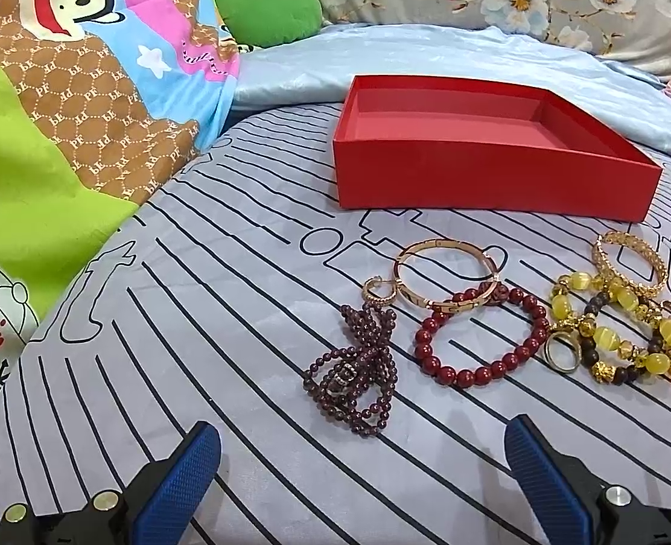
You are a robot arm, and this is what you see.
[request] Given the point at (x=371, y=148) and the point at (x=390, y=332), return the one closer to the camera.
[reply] point at (x=390, y=332)
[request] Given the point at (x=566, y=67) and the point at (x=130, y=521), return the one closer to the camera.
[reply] point at (x=130, y=521)
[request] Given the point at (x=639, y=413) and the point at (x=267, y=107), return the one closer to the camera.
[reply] point at (x=639, y=413)
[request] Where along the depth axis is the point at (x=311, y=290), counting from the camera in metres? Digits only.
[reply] 0.193
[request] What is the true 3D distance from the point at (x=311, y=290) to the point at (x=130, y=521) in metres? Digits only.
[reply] 0.144
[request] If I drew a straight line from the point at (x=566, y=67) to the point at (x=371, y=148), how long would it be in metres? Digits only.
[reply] 0.786
